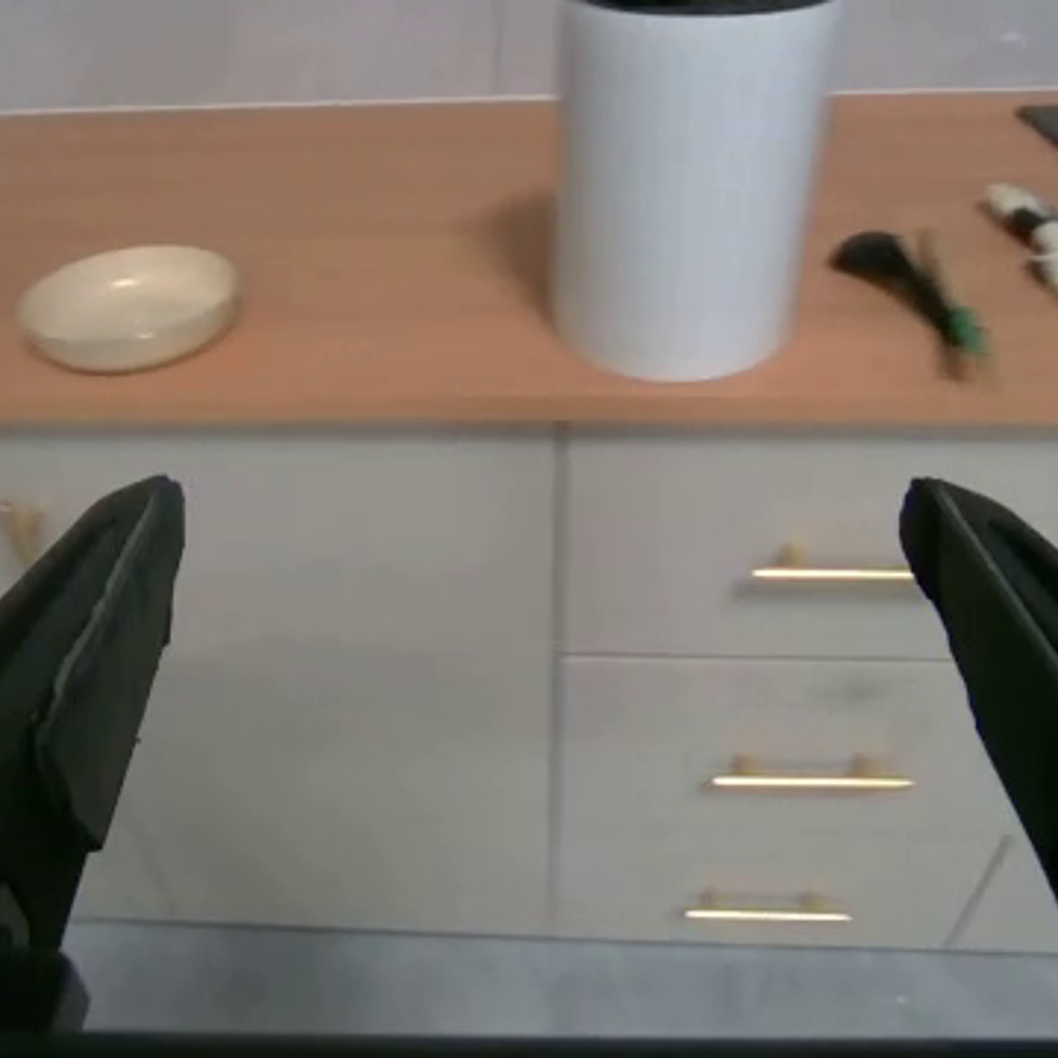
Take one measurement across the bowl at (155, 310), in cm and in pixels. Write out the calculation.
Real span ≈ 12.7 cm
Edges: (19, 310), (233, 310)
Span in pixels = 233 - 19 = 214 px
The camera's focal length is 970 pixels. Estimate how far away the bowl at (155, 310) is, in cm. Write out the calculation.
Depth = focal length × real span / span in pixels = 970 × 12.7 / 214 = 57.6 cm
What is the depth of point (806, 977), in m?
0.942
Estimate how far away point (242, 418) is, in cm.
53.2
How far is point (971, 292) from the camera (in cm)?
58.3
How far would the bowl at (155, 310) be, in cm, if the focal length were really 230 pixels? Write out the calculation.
Depth = focal length × real span / span in pixels = 230 × 12.7 / 214 = 13.6 cm
